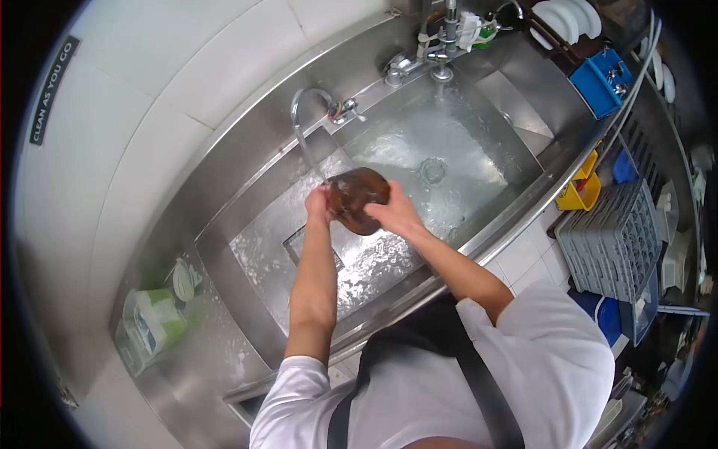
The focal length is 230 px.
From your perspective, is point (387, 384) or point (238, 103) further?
point (238, 103)

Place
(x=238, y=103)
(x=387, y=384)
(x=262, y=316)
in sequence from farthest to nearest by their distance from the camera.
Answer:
1. (x=262, y=316)
2. (x=238, y=103)
3. (x=387, y=384)

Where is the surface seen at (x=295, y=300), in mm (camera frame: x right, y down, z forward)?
(-129, 138, 375)

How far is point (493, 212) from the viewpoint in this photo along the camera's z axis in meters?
0.659

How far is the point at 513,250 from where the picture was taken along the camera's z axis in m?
1.267

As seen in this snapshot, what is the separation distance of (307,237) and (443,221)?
1.303ft

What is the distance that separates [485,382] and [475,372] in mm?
18

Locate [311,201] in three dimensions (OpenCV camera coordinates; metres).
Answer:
(-0.142, -0.049, 0.558)

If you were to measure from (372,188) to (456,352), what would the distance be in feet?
1.094

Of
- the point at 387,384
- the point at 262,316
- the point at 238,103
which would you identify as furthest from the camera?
the point at 262,316

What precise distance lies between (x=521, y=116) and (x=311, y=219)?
1063 mm

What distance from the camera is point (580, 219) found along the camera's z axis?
974mm

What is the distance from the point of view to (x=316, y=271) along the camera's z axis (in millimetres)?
412

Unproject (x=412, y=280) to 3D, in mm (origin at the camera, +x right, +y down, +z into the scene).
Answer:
(143, 193, 737)

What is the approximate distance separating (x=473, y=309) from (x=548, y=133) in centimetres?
105.9

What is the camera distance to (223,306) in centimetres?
62.6

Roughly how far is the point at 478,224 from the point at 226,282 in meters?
0.959

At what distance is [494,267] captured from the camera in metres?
1.299

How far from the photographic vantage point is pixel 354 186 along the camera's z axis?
1.594ft

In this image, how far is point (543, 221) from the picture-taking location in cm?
125.2

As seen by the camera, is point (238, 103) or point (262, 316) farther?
point (262, 316)

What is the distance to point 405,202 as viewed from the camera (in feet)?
1.445
